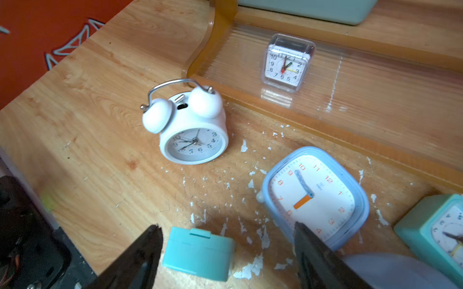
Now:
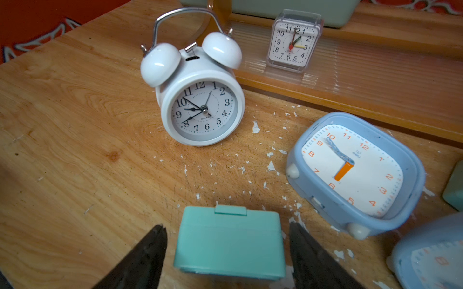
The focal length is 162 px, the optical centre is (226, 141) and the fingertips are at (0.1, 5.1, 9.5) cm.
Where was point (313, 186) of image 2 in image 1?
[272, 213]
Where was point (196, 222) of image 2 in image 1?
[177, 238]
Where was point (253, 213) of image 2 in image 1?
[214, 237]
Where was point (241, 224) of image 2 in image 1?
[205, 244]
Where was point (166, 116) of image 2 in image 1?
[163, 149]
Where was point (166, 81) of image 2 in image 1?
[162, 130]
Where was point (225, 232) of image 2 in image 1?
[194, 248]
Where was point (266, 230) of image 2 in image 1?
[221, 250]
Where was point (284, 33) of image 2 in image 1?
[277, 57]
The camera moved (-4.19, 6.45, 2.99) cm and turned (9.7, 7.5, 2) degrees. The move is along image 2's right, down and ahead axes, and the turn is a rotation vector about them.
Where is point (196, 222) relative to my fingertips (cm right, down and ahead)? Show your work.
Match in image 1: (177, 238)
Lens distortion: small, but non-square pixels can throw off triangulation
Depth by eye: about 9.6 cm
Right of the camera: about -1.8 cm
Down from the camera: about 4.5 cm
Offset = (right, down, depth) - fingertips = (-1.8, 4.5, 9.6) - (0.1, 5.1, 9.5) = (-1.9, -0.6, 0.1) cm
If I closed now, would that point be between the fingertips? yes
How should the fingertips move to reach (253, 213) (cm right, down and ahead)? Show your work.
Match in image 1: (214, 237)
Lens distortion: small, but non-square pixels can throw off triangulation
Depth by eye: about 9.8 cm
Right of the camera: about 1.6 cm
Down from the camera: about 4.1 cm
Offset = (right, down, depth) - fingertips = (1.6, 4.1, 9.8) - (0.1, 5.1, 9.5) = (1.5, -1.0, 0.3) cm
If I closed now, would that point be between the fingertips? maybe
